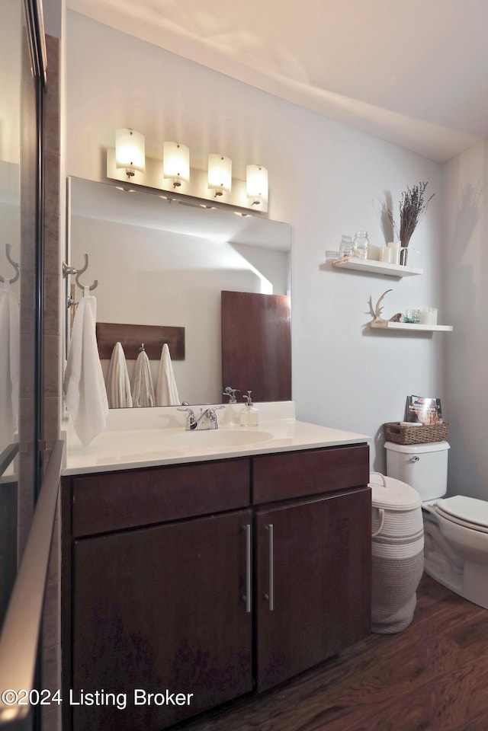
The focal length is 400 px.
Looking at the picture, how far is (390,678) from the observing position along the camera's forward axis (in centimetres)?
147

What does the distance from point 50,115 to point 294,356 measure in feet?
4.86

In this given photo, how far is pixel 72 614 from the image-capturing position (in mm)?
1057

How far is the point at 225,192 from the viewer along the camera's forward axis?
1.94 meters

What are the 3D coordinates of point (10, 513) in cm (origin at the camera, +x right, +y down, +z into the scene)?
(-34, 22, 58)

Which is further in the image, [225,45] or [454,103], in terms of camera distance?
[454,103]

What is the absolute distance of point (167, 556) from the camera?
1175 millimetres

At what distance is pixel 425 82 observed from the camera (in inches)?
80.0

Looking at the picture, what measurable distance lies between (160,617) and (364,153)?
2591mm

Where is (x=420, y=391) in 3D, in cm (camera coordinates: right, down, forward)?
(119, 17, 269)

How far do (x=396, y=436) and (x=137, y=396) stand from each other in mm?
1536

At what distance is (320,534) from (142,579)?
641 millimetres

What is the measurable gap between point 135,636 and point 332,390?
61.2 inches

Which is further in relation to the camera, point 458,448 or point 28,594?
point 458,448

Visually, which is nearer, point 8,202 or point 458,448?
point 8,202

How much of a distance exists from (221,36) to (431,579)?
2878 millimetres

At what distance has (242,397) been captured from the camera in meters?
1.97

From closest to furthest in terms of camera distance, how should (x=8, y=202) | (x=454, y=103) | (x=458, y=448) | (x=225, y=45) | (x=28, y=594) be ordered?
(x=28, y=594) < (x=8, y=202) < (x=225, y=45) < (x=454, y=103) < (x=458, y=448)

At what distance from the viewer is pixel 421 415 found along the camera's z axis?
8.40ft

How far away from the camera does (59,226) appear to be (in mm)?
1077

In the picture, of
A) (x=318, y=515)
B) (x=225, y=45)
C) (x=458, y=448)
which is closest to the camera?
(x=318, y=515)

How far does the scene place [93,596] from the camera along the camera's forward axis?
1.08 m

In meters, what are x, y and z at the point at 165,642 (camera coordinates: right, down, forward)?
(-0.23, 0.81, 1.17)
